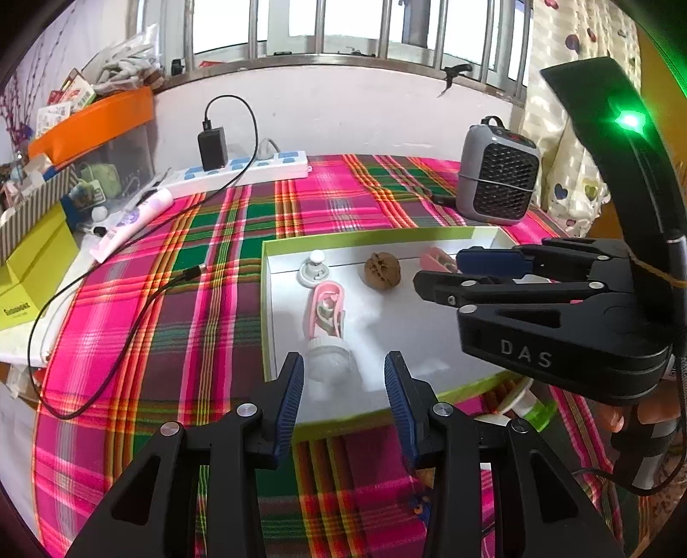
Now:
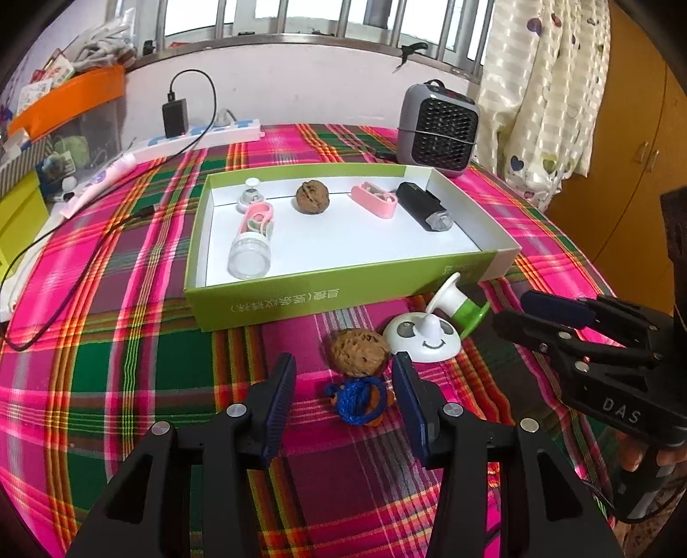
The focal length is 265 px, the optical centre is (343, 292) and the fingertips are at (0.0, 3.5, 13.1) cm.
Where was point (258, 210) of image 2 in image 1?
[326, 290]
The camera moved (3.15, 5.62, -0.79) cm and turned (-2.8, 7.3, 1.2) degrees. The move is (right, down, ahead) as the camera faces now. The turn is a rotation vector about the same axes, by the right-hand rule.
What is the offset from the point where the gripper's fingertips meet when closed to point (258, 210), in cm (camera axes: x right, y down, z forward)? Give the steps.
Match in image 1: (326, 290)
Lens distortion: too large to triangulate
Estimated depth ≈ 19.5 cm
Right of the camera ≈ -6.7 cm
Down from the camera ≈ -6.5 cm
Offset = (right, down, depth) - fingertips = (-6.7, -6.5, 19.5) - (0.0, 3.5, 13.1) = (-6.7, -10.0, 6.4) cm
Between the fingers? no
